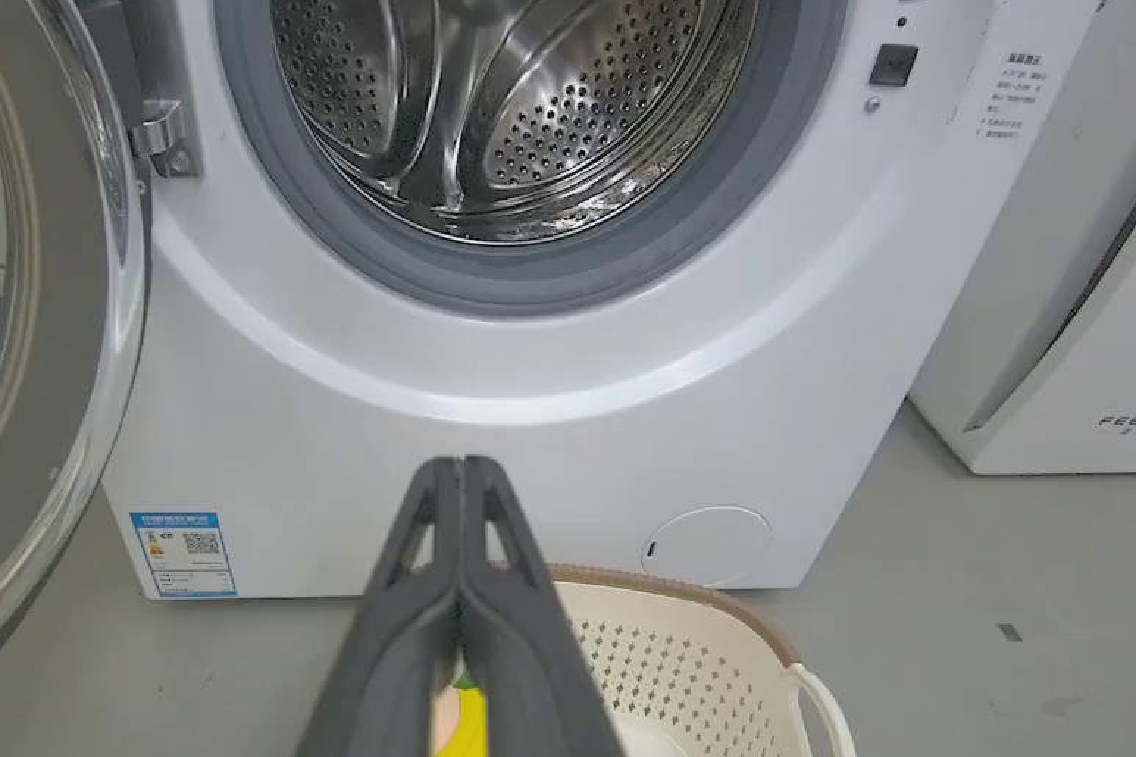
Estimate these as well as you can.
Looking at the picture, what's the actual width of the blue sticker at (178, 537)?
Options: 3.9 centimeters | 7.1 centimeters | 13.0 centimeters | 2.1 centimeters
7.1 centimeters

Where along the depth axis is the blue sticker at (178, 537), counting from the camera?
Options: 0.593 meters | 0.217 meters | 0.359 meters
0.593 meters

